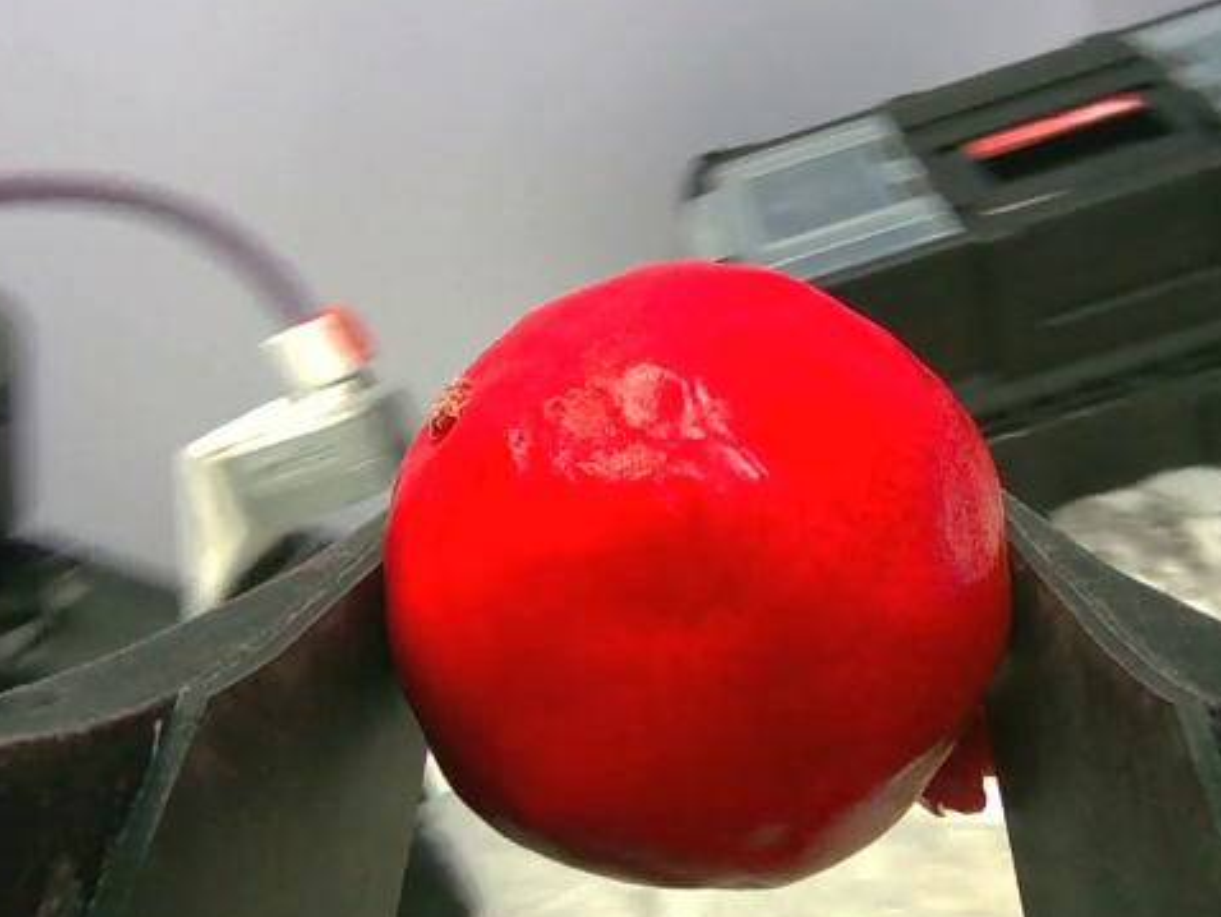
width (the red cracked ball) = 0.068 m
